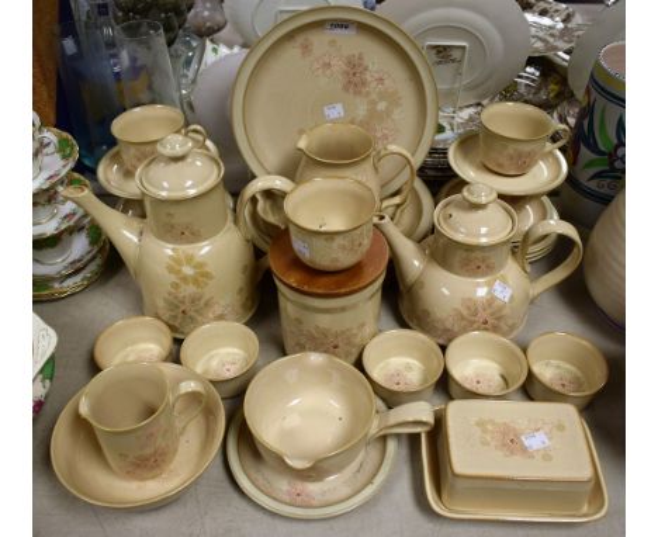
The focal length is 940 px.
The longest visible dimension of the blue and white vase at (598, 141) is 0.246 metres.
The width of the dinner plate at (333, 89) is 0.247 metres.
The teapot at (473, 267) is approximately 0.219 metres in width.
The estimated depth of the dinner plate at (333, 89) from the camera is 1.160 metres.
